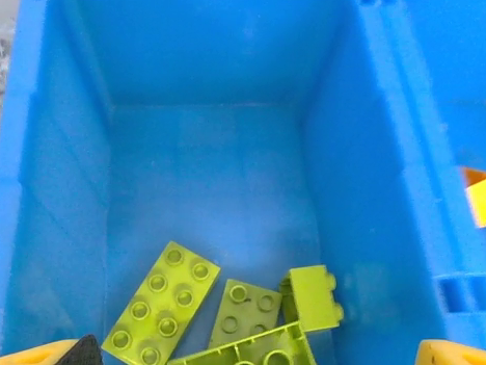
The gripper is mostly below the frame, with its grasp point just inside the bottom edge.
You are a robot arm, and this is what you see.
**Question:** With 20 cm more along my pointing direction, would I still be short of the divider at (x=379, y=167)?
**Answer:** No.

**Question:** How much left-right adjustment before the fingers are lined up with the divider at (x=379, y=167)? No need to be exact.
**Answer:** Roughly 0.05 m right.

